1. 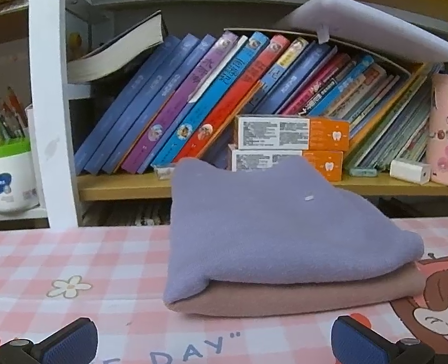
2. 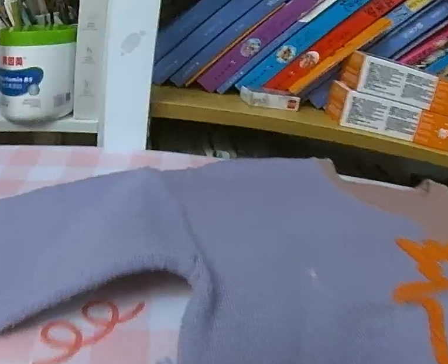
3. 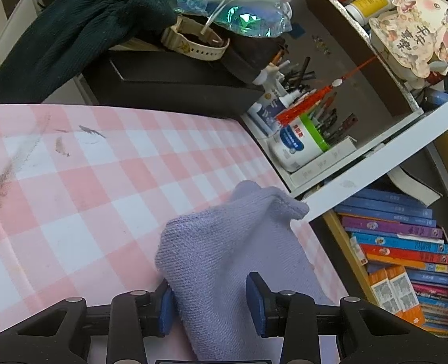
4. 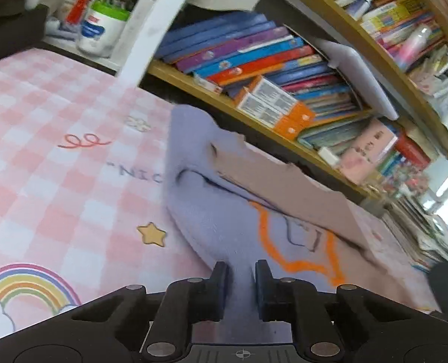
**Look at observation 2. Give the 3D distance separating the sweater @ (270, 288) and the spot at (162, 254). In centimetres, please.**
5.6

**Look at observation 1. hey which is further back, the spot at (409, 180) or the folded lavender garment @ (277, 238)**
spot at (409, 180)

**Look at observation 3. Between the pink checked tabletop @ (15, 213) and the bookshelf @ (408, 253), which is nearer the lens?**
pink checked tabletop

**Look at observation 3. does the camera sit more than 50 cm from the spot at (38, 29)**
No.

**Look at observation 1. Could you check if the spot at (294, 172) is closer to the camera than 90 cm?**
Yes.

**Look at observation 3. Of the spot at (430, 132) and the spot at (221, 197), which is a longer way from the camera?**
spot at (430, 132)

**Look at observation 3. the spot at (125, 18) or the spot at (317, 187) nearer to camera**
spot at (125, 18)

